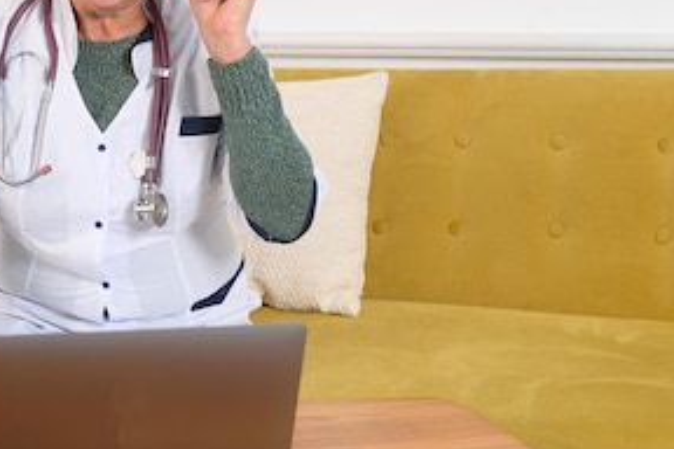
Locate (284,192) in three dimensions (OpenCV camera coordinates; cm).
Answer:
(-7, -4, 167)

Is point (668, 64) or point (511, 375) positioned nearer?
point (511, 375)

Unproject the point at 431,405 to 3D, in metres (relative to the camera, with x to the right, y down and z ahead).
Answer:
(0.10, 0.20, 1.53)

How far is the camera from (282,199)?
5.51 ft

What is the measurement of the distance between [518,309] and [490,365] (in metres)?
0.42

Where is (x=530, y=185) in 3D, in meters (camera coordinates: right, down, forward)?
(0.36, -0.07, 2.57)

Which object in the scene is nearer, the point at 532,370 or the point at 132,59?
the point at 132,59

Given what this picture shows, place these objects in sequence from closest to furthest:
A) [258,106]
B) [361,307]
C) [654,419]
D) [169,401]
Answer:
1. [169,401]
2. [258,106]
3. [654,419]
4. [361,307]

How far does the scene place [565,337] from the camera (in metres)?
2.32

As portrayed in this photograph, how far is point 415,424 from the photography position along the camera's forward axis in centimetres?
146

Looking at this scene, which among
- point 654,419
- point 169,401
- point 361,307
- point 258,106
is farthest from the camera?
point 361,307

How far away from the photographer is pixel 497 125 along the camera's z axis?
259 centimetres

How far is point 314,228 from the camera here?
2.47m

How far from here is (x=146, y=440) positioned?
122 cm

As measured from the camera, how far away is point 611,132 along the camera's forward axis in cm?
255

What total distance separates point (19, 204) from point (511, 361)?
856mm

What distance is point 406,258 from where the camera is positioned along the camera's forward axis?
103 inches

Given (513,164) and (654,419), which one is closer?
(654,419)

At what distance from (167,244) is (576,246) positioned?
1.03 m

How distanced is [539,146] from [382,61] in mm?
454

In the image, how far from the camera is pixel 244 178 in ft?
5.49

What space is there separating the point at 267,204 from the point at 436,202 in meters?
0.96

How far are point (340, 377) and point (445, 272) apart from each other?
535 millimetres
